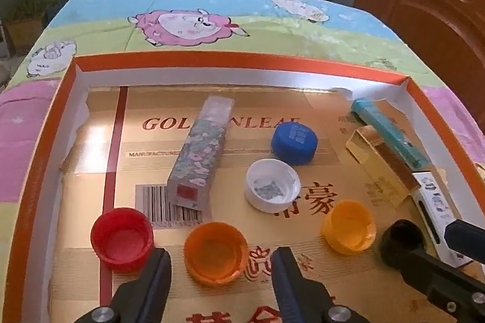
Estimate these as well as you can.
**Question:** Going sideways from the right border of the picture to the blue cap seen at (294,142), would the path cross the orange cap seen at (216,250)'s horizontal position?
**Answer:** No.

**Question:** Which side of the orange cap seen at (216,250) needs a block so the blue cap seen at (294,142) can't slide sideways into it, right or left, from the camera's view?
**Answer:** Right.

